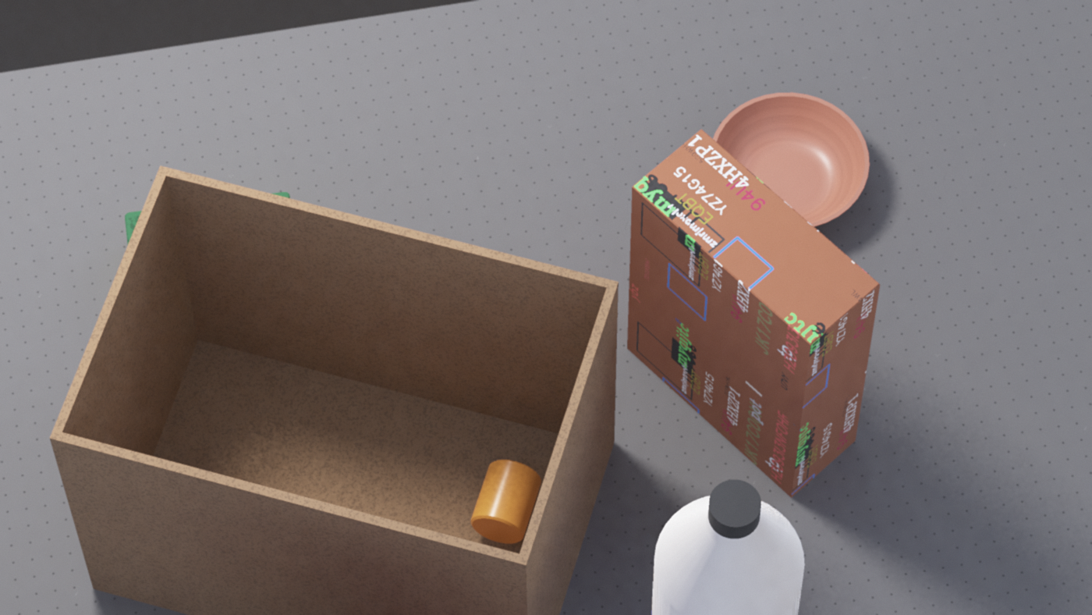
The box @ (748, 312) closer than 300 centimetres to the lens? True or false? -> true
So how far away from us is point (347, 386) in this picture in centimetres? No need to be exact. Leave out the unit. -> 237
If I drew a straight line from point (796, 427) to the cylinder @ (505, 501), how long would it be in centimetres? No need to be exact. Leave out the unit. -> 20
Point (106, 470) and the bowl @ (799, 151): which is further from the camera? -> bowl @ (799, 151)
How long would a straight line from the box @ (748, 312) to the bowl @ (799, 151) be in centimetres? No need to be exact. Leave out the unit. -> 30
